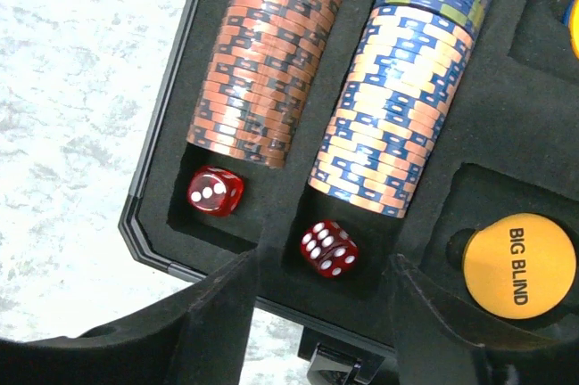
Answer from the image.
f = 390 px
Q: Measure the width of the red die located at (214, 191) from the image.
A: I'd say 0.021 m.
